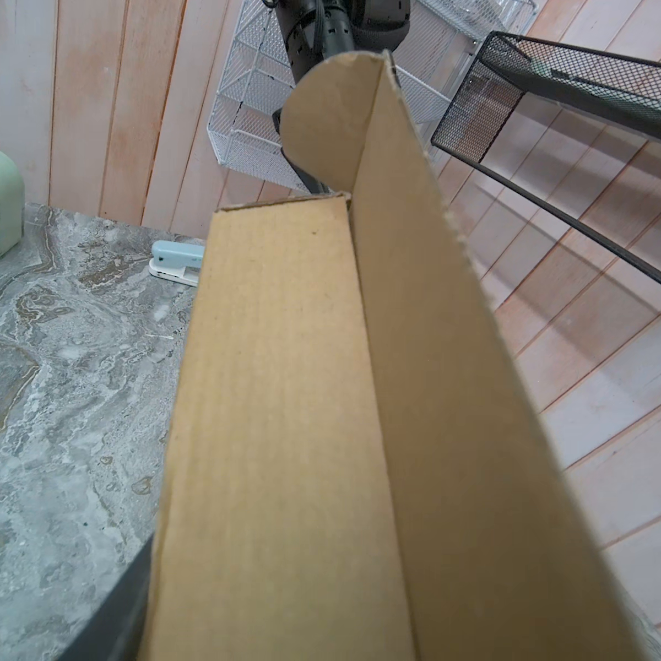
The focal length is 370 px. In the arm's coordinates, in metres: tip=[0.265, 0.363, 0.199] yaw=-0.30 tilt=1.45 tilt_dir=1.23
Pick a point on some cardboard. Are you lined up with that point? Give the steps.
Cardboard: pixel (342, 405)
Where the gripper would land if lowered straight down: (281, 536)
Offset right in the picture ≈ -0.003 m
Offset up in the picture ≈ 0.005 m
Picture right, in the arm's axes = (cos(yaw), sin(yaw)) = (cos(-0.30), sin(-0.30)) = (0.955, -0.296)
Picture up, in the arm's axes = (-sin(yaw), cos(yaw)) = (0.296, 0.955)
Move = offset right * picture right + offset up * picture up = -0.003 * (0.955, -0.296) + 0.005 * (0.296, 0.955) = (-0.001, 0.006) m
Goal = tip + move = (0.265, 0.363) + (-0.001, 0.006) = (0.264, 0.369) m
Distance to move = sqrt((-0.001)^2 + 0.006^2) = 0.006 m
Lined up (within 0.02 m)? 0.006 < 0.02, so yes
